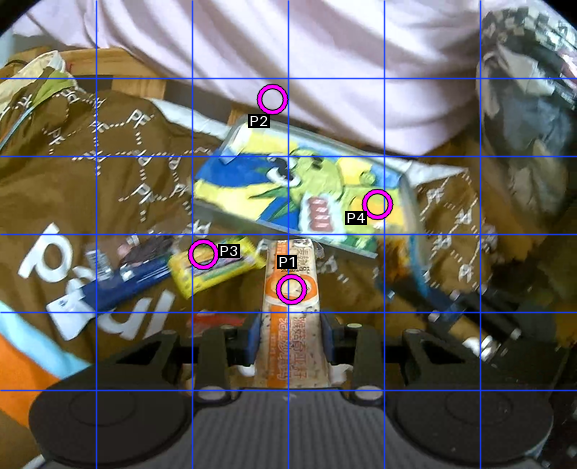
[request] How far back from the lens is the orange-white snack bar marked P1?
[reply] 160mm
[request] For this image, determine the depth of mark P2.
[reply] 433mm
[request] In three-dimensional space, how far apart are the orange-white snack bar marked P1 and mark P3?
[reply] 169mm
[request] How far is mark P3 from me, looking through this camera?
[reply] 294mm
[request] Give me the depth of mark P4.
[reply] 457mm
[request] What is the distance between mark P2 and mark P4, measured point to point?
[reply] 271mm
